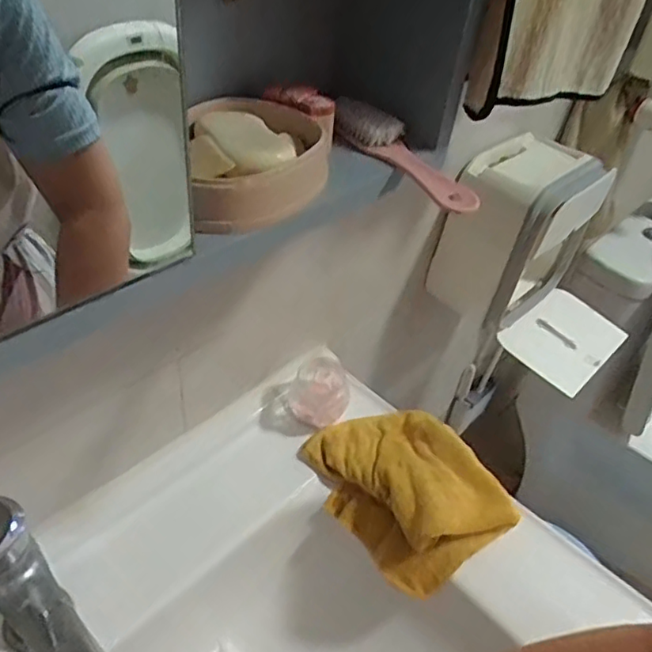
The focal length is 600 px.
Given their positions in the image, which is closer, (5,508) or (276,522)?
(5,508)

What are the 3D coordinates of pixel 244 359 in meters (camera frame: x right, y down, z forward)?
(-0.089, 0.037, 0.656)

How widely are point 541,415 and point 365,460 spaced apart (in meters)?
0.891

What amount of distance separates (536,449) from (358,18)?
1.255 m

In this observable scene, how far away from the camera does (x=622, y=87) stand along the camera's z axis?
812mm

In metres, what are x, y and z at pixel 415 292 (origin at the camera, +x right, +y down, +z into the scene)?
(0.130, -0.049, 0.862)

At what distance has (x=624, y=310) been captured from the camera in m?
1.097

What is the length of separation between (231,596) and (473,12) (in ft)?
1.885

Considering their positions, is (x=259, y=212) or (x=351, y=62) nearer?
(x=259, y=212)

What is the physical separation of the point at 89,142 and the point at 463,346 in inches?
33.71

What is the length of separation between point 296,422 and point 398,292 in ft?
0.919

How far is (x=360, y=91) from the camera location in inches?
18.62

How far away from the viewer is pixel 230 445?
0.649 meters

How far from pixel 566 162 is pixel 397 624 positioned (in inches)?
25.08

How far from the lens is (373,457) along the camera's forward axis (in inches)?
24.27

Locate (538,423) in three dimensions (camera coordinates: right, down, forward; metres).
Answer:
(0.502, 0.231, 1.409)

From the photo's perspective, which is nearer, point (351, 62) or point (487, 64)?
point (487, 64)

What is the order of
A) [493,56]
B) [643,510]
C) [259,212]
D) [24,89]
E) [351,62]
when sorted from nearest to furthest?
[259,212], [493,56], [351,62], [24,89], [643,510]

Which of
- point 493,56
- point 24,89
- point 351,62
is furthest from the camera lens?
point 24,89

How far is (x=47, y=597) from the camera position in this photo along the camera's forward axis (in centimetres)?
40.3

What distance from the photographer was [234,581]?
626 mm

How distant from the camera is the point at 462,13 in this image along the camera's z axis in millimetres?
387

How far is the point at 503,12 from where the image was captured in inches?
15.22
